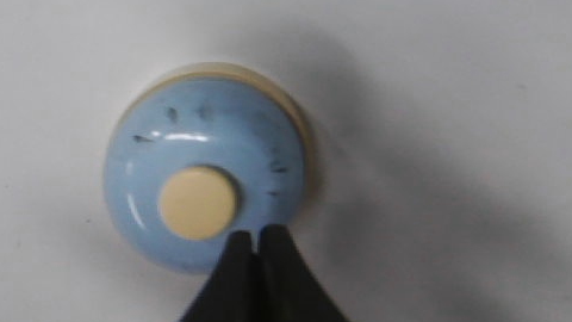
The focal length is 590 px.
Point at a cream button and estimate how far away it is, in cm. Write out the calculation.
Position in the image: (197, 203)
Edges: (159, 203), (237, 203)
Span in pixels = 237 - 159 = 78 px
True span ~ 2.0 cm
Depth = focal length * true span / span in pixels = 590 * 2.0 / 78 = 15.1 cm
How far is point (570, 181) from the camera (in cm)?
18.9
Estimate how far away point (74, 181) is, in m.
0.19
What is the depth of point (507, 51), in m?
0.18
